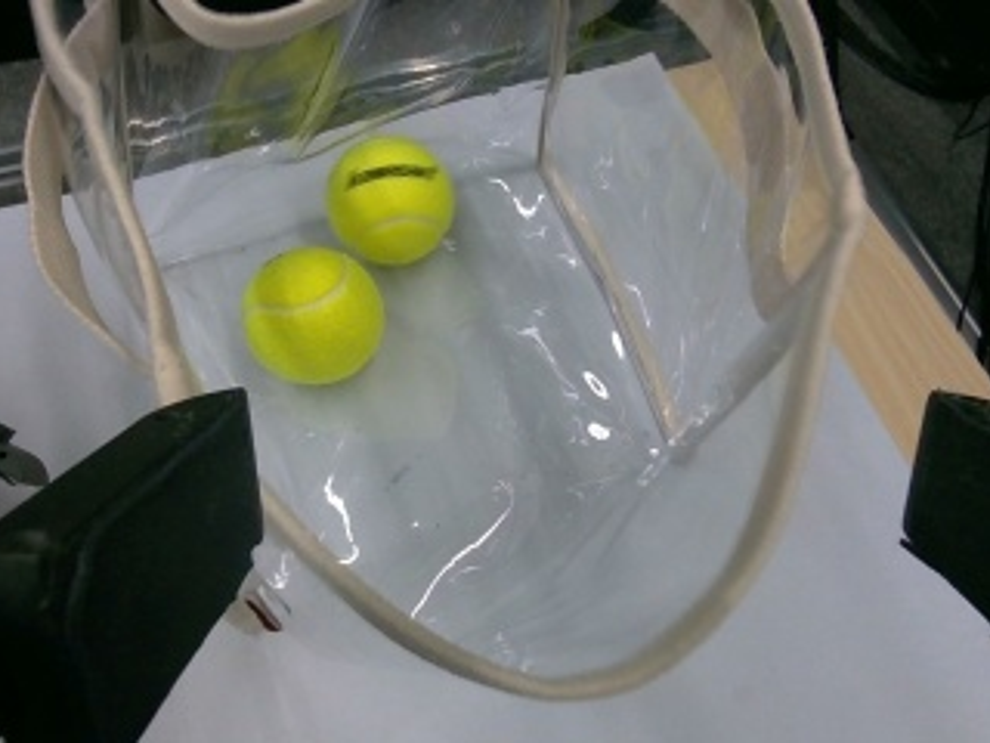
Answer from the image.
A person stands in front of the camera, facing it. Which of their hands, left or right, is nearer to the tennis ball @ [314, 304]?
right
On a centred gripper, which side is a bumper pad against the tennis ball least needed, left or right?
right
